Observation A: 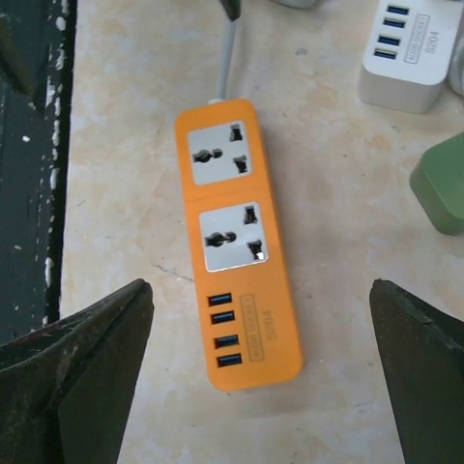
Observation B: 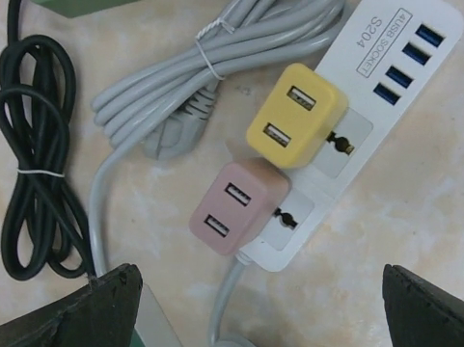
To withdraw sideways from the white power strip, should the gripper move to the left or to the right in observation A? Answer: left
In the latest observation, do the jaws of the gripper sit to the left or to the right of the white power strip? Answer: left
